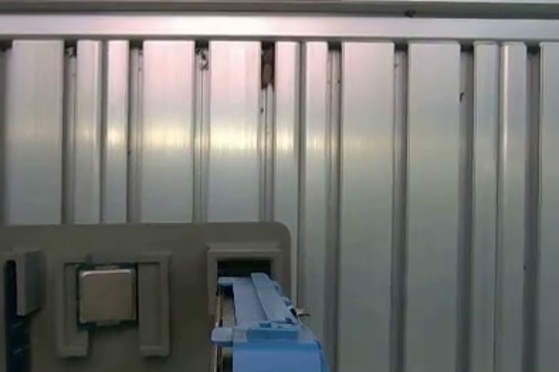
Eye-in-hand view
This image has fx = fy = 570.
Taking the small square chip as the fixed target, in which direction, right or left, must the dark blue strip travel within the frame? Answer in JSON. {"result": "right"}
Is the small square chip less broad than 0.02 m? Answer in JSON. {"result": false}
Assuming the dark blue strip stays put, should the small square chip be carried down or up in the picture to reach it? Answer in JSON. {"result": "down"}
